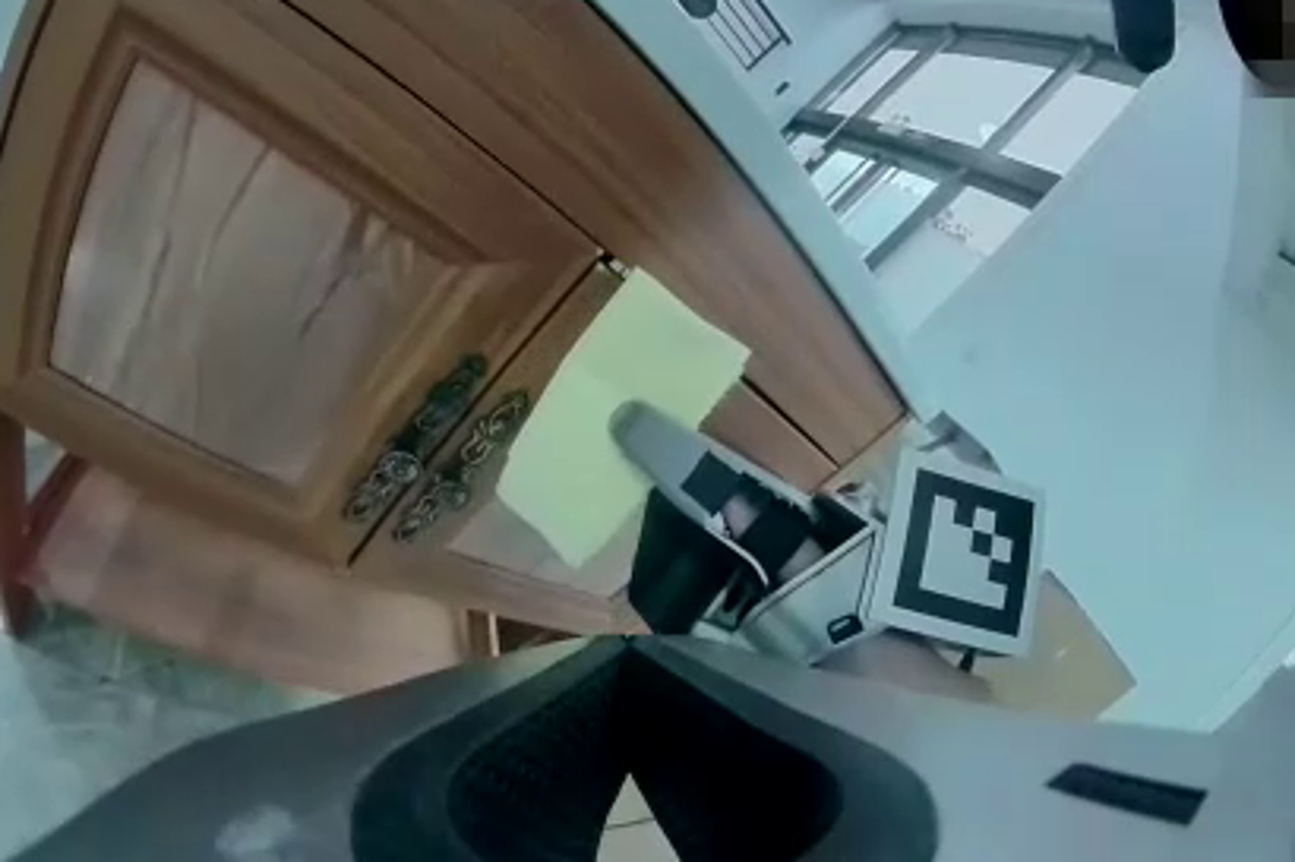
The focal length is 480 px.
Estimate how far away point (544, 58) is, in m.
0.16
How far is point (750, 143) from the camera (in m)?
0.20
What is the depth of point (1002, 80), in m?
2.85
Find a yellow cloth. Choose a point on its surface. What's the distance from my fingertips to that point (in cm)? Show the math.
Where the fingertips would meet: pixel (647, 624), depth ≈ 11.0 cm
Yellow cloth: pixel (645, 348), depth ≈ 23.7 cm
Ahead = object depth - fingertip depth = 23.7 - 11.0 = 12.7 cm
Right of the fingertips ≈ 0.8 cm
Down from the fingertips ≈ -8.1 cm
Total distance = √(ahead² + right² + down²) = √(12.7² + 0.8² + (-8.1)²) = 15.1 cm
